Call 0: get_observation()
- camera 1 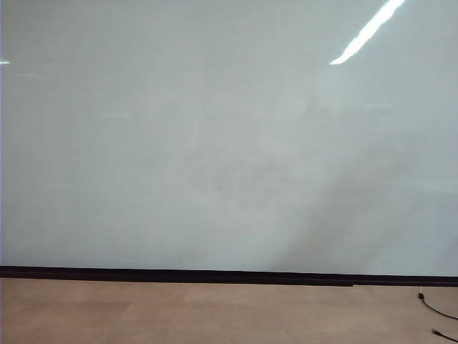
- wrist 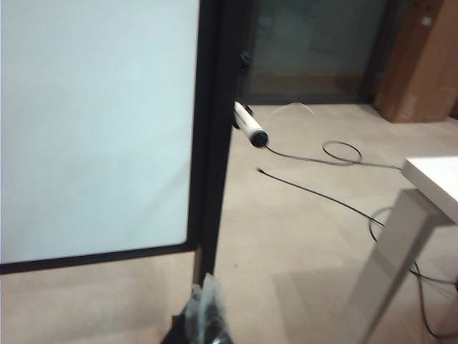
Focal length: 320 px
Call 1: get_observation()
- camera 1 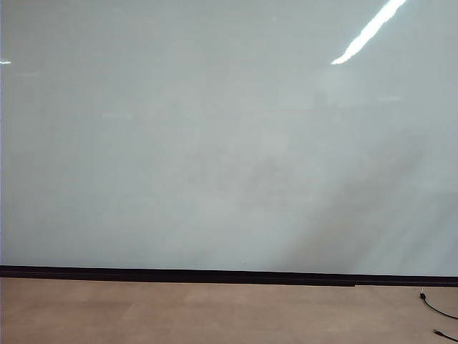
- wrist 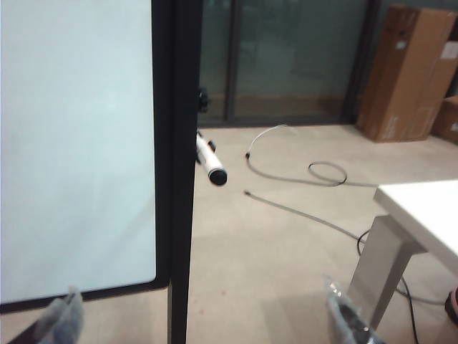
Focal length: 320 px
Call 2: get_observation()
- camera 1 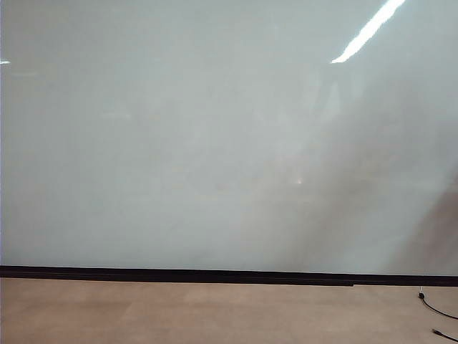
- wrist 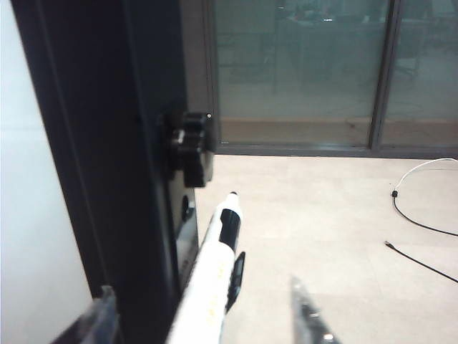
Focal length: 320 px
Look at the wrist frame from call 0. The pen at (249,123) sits 8 inches from the gripper's fingertips.
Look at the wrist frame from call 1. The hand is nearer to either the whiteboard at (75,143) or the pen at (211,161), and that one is the pen.
